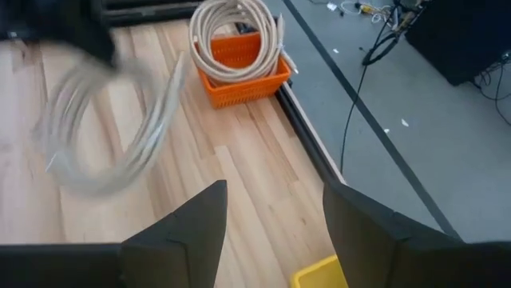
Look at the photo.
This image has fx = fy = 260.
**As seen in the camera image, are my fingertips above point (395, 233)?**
Yes.

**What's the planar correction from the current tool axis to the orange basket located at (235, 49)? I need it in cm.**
4.7 centimeters to the left, 5.5 centimeters up.

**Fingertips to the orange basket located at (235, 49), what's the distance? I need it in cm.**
42.9 centimeters.

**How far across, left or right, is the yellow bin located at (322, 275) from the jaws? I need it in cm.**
8.0 centimeters to the right.

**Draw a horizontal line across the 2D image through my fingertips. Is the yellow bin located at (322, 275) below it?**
Yes.

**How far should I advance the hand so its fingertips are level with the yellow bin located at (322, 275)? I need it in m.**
0.166 meters.

